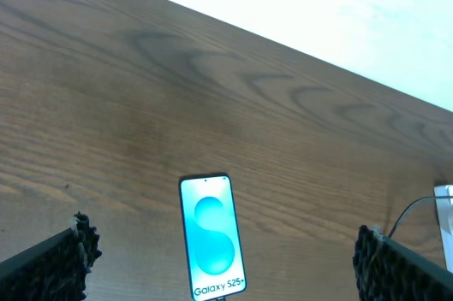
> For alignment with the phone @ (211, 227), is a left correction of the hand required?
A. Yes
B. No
A
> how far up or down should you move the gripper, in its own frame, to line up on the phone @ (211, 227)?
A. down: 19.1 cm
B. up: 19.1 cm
A
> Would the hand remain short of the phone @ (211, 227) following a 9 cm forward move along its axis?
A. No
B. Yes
B
